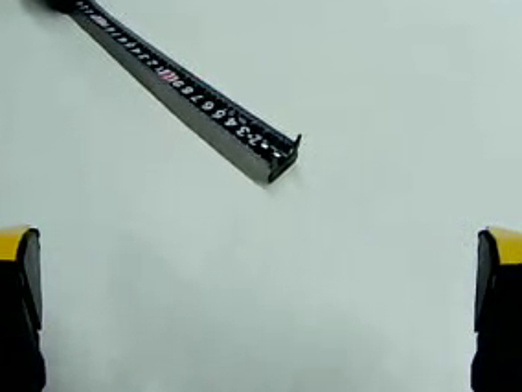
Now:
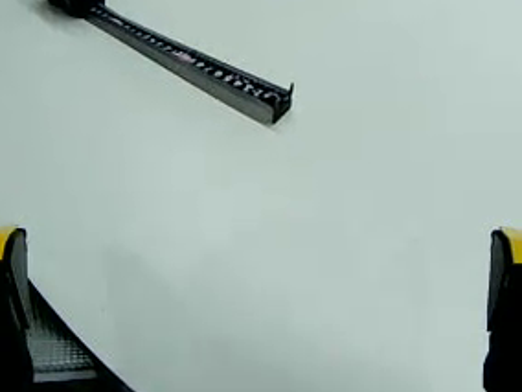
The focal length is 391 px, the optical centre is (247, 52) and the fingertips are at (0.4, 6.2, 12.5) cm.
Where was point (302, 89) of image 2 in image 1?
[311, 137]
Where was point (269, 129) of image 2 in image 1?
[264, 189]
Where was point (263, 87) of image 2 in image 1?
[263, 132]
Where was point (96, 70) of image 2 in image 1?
[73, 80]
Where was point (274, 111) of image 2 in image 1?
[272, 168]
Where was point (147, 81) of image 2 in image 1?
[128, 102]
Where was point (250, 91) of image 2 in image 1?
[245, 135]
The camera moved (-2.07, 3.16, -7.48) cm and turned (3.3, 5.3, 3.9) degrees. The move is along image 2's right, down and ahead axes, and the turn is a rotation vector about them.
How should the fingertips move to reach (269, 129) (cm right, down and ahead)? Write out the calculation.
Match in image 1: (264, 189)
Lens distortion: small
Corrected for the turn = (264, 189) rotated by (-3.3, -5.3, -3.9) degrees = (238, 214)
Disparity in y = 214 - 129 = 85 px
Pixels from centre = 214 - 52 = 162 px
Depth = (focal length * move down - pixels from centre * move ahead) / disparity = (391 * 3.16 - 162 * (-7.48)) / 85 = (1235.56 - (-1211.76)) / 85 = 2447.32 / 85 = 28.8 cm
Right of the camera = (x - centre x) * depth / focal length = (269 - 247) * 28.8 / 391 = 1.6 cm
Down from the camera = (y - centre y) * depth / focal length = (129 - 52) * 28.8 / 391 = 5.7 cm
Offset = (right, down, depth) - fingertips = (1.6, 5.7, 28.8) - (0.4, 6.2, 12.5) = (1.2, -0.5, 16.3) cm
Is that point where the fingertips would close? no
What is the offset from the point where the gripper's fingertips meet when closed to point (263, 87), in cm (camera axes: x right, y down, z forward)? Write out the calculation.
Match in image 1: (263, 132)
Lens distortion: small
Corrected for the turn = (263, 132) rotated by (-3.3, -5.3, -3.9) degrees = (233, 156)
Disparity in y = 156 - 87 = 69 px
Pixels from centre = 156 - 52 = 104 px
Depth = (focal length * move down - pixels from centre * move ahead) / disparity = (391 * 3.16 - 104 * (-7.48)) / 69 = (1235.56 - (-777.92)) / 69 = 2013.48 / 69 = 29.2 cm
Right of the camera = (x - centre x) * depth / focal length = (263 - 247) * 29.2 / 391 = 1.2 cm
Down from the camera = (y - centre y) * depth / focal length = (87 - 52) * 29.2 / 391 = 2.6 cm
Offset = (right, down, depth) - fingertips = (1.2, 2.6, 29.2) - (0.4, 6.2, 12.5) = (0.8, -3.6, 16.7) cm
Is that point where the fingertips would close? no
